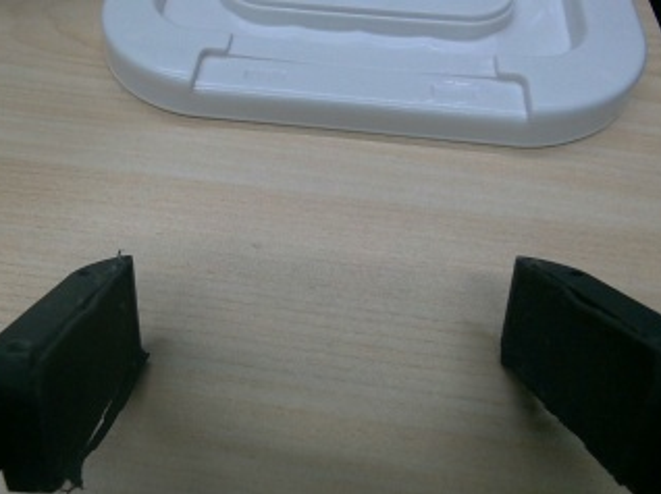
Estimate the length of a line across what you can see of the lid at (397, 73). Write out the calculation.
Actual size ≈ 15.1 cm
Edges: (115, 73), (641, 73)
Apparent size = 641 - 115 = 526 px
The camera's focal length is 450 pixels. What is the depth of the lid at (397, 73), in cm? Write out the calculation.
Distance = focal length * actual size / apparent size = 450 * 15.1 / 526 = 12.9 cm
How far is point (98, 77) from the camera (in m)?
0.144
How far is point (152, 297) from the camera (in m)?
0.107
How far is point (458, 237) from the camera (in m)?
0.114
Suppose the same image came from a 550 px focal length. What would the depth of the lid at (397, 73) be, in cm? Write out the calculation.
Distance = focal length * actual size / apparent size = 550 * 15.1 / 526 = 15.8 cm
